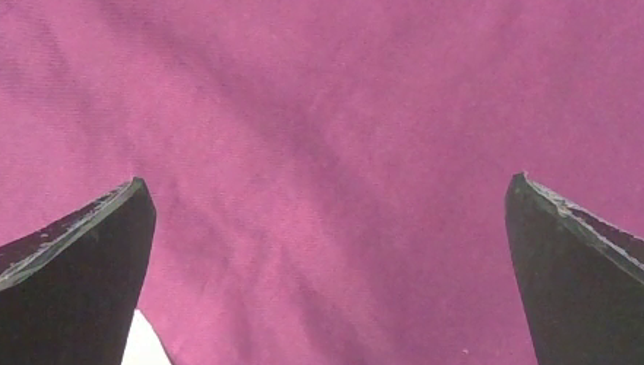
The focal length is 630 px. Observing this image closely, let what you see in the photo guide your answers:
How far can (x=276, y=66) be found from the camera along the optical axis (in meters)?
0.296

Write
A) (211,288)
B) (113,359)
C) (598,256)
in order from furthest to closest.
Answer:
(211,288), (113,359), (598,256)

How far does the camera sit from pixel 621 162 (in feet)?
0.969

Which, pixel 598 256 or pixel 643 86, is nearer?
pixel 598 256

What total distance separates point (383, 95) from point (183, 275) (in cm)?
12.2

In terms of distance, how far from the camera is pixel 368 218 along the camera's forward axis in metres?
0.290

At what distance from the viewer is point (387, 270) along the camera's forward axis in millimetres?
288

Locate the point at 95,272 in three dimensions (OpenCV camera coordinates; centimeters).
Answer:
(-4.0, 1.6, 11.5)

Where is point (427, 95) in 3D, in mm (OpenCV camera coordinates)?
(50, -41, 296)

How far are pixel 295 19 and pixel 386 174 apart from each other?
0.281ft

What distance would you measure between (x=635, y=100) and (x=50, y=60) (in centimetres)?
27.9

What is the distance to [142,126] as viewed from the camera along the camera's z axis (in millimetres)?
291

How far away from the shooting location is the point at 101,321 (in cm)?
11.9

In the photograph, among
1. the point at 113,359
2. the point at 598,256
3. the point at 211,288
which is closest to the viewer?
the point at 598,256

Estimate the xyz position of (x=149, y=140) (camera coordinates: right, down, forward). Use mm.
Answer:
(-79, -19, 291)

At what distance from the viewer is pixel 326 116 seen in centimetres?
29.4

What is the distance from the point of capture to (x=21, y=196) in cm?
28.7

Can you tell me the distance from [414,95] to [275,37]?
72 mm

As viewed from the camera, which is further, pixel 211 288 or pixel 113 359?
pixel 211 288

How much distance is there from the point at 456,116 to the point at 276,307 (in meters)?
0.120

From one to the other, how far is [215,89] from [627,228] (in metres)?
0.202

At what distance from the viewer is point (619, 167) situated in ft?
0.968

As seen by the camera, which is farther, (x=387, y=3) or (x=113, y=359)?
(x=387, y=3)
